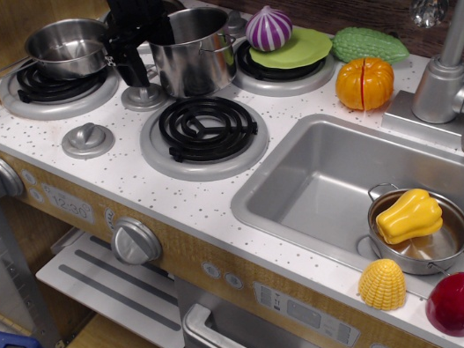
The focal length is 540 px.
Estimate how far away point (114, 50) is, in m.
0.535
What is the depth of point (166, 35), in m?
0.578
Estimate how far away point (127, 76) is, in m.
0.566
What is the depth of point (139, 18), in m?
0.525
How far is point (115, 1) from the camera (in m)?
0.523
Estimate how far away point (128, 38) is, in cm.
55.0
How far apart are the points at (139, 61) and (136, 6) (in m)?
0.053
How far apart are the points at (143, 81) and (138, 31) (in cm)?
5.3
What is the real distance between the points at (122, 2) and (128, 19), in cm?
1.8
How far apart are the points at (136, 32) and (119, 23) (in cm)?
2.5
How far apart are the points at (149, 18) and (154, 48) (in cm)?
7.8
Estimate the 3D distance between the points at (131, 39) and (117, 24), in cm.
2.0
